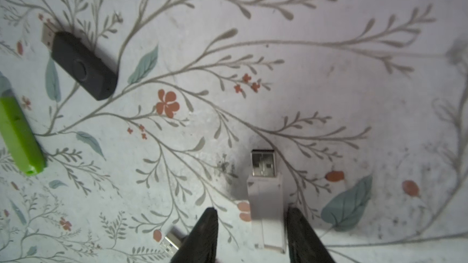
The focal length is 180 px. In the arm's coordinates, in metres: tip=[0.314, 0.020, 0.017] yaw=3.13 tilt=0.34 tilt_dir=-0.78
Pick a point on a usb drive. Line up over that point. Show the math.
Usb drive: at (71, 54)
Going straight down, the gripper lands at: (253, 218)
Gap right in the picture ≈ -0.105 m
Gap up in the picture ≈ 0.078 m
Picture right, in the arm's axes = (cos(yaw), sin(yaw)) = (cos(3.13), sin(3.13)) = (-1.000, 0.012)
Picture up, in the arm's axes = (-sin(yaw), cos(yaw)) = (-0.012, -1.000)
Move = gap right * picture right + gap up * picture up = -0.105 * (-1.000, 0.012) + 0.078 * (-0.012, -1.000) = (0.104, -0.079) m
Goal = tip + move = (0.314, 0.020) + (0.104, -0.079) = (0.418, -0.059) m
Distance to move = sqrt(0.104^2 + (-0.079)^2) = 0.131 m
Lined up already (within 0.02 m)? 0.131 >= 0.02, so no
